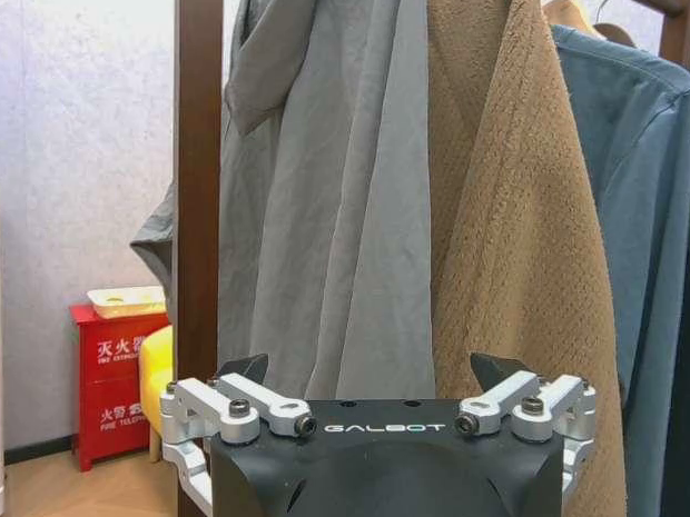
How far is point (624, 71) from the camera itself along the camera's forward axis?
435 millimetres

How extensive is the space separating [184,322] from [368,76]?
0.925 ft

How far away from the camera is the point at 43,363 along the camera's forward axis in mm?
1355

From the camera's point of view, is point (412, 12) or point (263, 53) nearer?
point (412, 12)

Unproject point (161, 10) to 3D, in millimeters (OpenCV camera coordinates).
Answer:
(-627, -851, 1501)

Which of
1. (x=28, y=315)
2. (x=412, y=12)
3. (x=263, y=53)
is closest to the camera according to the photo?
(x=412, y=12)

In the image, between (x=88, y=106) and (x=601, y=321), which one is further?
(x=88, y=106)

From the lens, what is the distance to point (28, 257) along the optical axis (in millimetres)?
1302

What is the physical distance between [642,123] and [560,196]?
0.29m

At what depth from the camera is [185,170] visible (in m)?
0.38

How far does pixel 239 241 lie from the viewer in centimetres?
39.5

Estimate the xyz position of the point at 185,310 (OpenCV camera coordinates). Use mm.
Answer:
(-142, 47, 391)

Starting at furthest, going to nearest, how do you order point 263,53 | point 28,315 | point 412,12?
point 28,315 > point 263,53 > point 412,12

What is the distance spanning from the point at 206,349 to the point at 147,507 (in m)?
1.11

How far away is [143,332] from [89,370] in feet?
0.61

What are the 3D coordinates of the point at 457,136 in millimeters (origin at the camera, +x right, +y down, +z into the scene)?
(63, -68, 245)

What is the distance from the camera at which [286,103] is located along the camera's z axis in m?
0.32

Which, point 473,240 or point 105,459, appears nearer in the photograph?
point 473,240

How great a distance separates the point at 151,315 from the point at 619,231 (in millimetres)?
1379

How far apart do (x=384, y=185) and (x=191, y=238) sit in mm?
250

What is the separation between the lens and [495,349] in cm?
22.6

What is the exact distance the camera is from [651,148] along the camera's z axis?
41.3 cm

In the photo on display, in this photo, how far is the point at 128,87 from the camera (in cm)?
143.3
